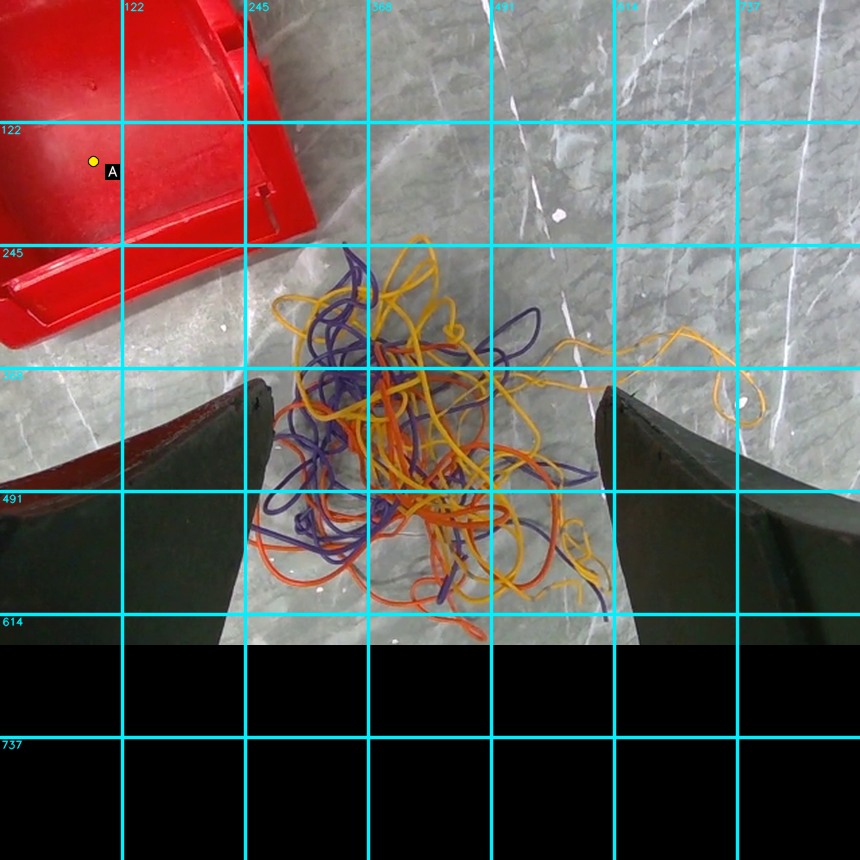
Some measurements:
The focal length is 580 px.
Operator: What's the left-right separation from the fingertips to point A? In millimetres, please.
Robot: Left by 146mm
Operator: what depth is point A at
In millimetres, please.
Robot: 238mm
